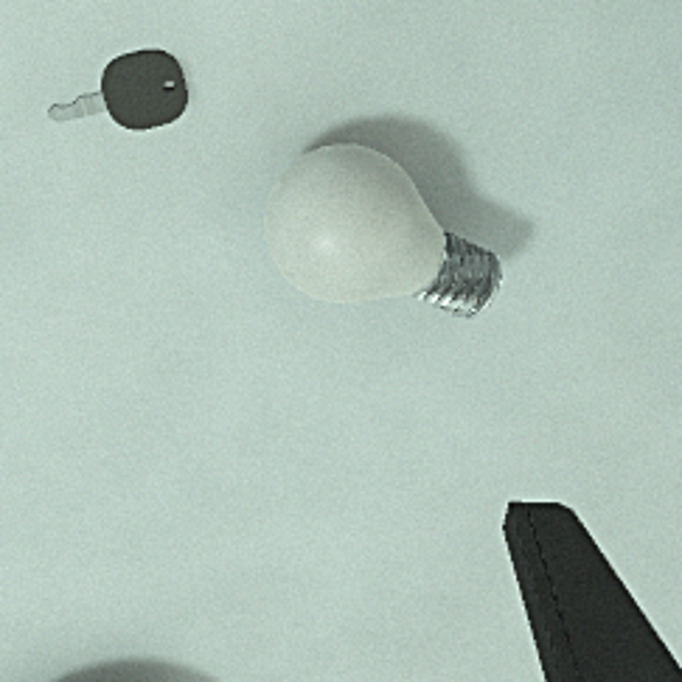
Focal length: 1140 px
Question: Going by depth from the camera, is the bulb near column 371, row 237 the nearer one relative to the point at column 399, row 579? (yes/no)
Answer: yes

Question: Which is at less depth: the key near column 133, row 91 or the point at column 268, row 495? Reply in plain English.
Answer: Of the key near column 133, row 91 and the point at column 268, row 495, the one in front from the camera's view is the key near column 133, row 91.

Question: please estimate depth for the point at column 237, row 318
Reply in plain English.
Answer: The photo places the point at column 237, row 318 at a depth of 43 cm.

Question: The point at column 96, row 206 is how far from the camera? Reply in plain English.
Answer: The estimated depth of the point at column 96, row 206 from the camera is 39 cm.

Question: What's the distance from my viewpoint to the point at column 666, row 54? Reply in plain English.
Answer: The distance from the camera to the point at column 666, row 54 is 39 cm.

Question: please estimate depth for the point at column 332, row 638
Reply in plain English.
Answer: The point at column 332, row 638 is at a depth of 57 cm.

